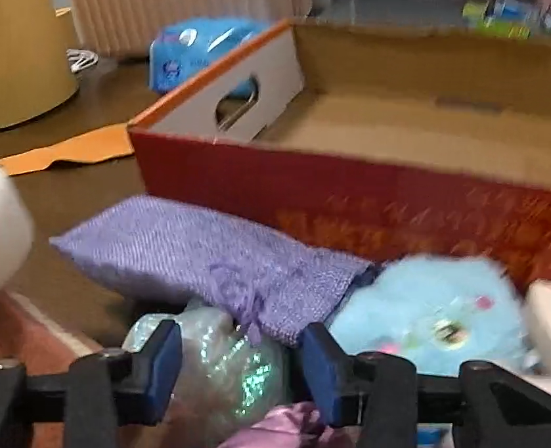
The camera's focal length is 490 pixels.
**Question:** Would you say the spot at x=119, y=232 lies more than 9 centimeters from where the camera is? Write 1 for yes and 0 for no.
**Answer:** 1

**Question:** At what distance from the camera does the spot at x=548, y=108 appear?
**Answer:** 35.0 centimeters

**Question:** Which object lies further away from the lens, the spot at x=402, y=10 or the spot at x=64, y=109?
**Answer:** the spot at x=402, y=10

